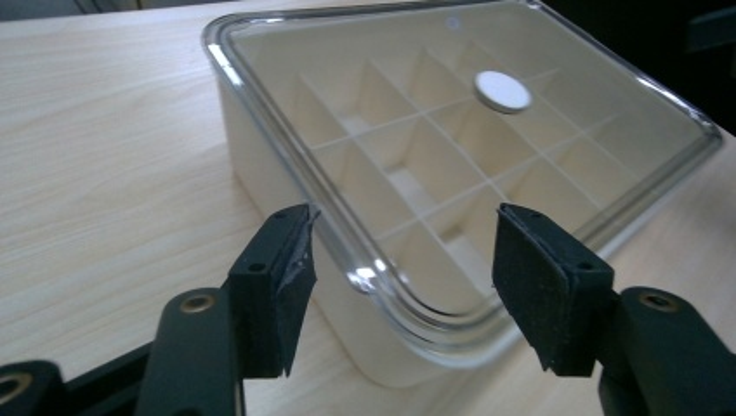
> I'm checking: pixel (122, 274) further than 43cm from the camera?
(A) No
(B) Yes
(A) No
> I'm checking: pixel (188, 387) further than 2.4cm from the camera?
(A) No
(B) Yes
(B) Yes
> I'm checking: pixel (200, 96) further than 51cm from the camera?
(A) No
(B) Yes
(A) No
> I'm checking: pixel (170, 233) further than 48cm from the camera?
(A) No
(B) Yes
(A) No
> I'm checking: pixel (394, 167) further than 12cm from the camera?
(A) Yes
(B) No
(A) Yes
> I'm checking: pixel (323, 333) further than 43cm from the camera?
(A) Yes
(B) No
(B) No
